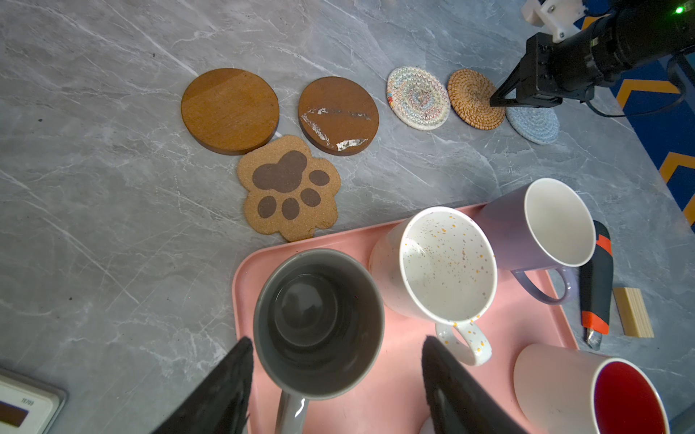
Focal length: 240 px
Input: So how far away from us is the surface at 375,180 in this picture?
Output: ~31.9 cm
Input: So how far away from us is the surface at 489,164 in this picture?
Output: ~36.8 cm
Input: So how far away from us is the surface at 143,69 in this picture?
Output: ~29.2 cm
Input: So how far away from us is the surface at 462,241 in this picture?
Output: ~23.3 cm
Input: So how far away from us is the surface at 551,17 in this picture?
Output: ~30.9 cm
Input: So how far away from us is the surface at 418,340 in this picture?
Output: ~27.1 cm
